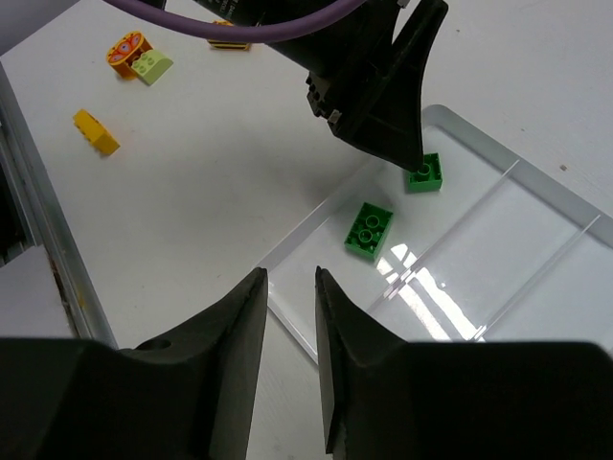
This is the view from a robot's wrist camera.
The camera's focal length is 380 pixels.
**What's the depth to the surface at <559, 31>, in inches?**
16 inches

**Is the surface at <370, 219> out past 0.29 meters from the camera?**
yep

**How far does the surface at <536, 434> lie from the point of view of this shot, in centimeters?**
3 centimeters

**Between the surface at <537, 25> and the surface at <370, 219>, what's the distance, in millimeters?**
308 millimeters

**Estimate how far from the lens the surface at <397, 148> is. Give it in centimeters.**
28 centimeters

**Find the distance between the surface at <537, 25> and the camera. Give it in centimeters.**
43 centimeters

